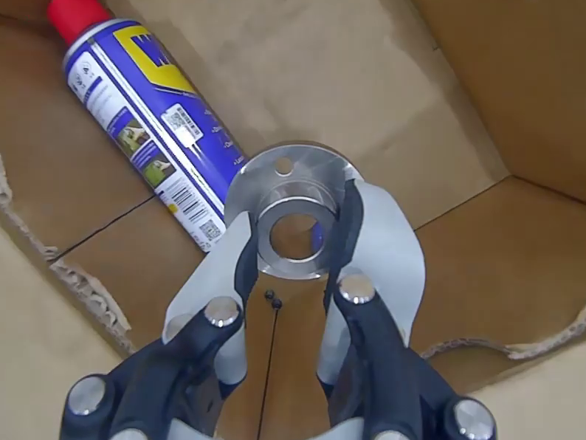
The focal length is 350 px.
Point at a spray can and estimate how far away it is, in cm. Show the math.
Pixel: (116, 66)
Endpoints: (113, 139), (187, 79)
Size in the image = √((187 - 113)² + (139 - 79)²) = 95 px
Real size ≈ 6.1 cm
Distance from the camera = focal length × real size / size in the image = 350 × 6.1 / 95 = 22.5 cm
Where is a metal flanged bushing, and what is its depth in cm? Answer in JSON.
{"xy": [291, 179], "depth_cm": 12.3}
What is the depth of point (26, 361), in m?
0.16
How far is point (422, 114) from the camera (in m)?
0.26
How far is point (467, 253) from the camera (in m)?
0.22
